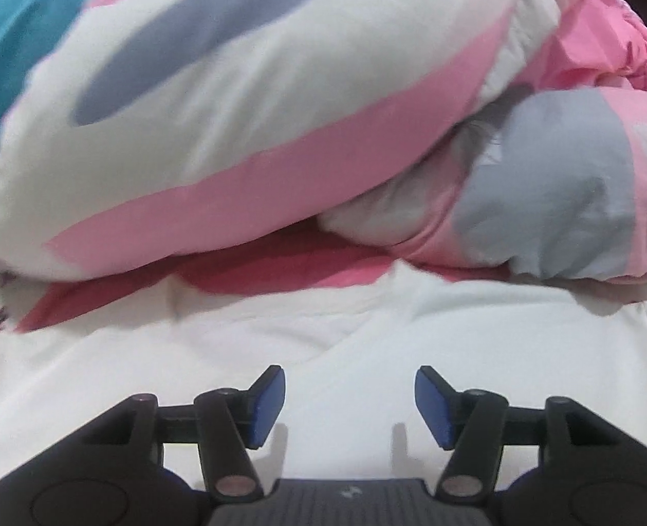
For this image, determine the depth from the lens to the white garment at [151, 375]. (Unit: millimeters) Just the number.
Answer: 225
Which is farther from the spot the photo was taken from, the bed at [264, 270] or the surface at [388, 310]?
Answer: bed at [264, 270]
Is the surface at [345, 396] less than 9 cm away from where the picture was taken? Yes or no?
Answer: no
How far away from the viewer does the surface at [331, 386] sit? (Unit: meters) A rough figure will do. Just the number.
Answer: 0.21
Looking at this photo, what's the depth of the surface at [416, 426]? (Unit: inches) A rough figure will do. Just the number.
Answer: 7
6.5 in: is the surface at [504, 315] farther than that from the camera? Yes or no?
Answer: yes
